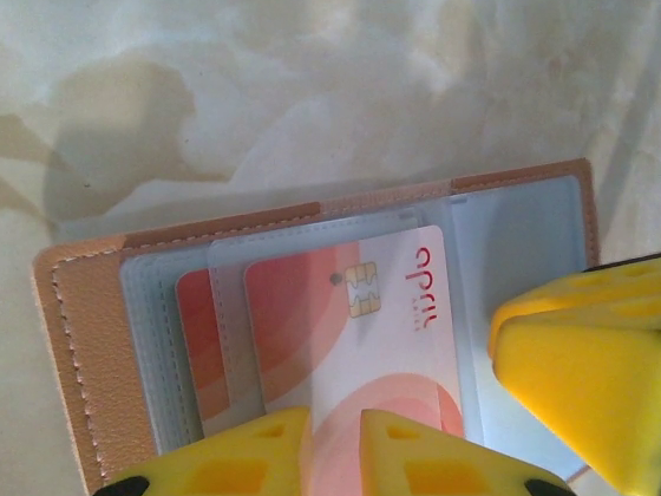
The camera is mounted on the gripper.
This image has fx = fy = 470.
The camera sees the spot at (115, 412) at a depth of 8.3 cm.
Between the spot at (235, 436) and the spot at (459, 224), the object deeper in the scene is the spot at (459, 224).
Seen from the camera, the spot at (239, 432) lies at a depth of 7.8 cm.
The range from the camera to the spot at (112, 38) is 8.9 cm.
